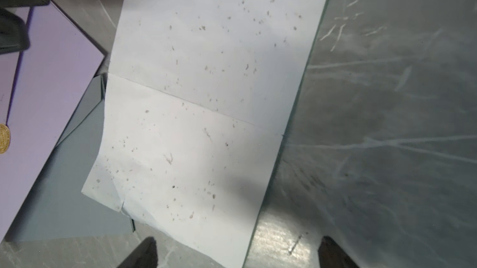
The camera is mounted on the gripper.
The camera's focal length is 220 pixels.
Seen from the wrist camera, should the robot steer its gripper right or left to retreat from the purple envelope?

right

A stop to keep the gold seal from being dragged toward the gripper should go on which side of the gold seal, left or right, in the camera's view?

right

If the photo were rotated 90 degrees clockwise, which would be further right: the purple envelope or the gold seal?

the purple envelope

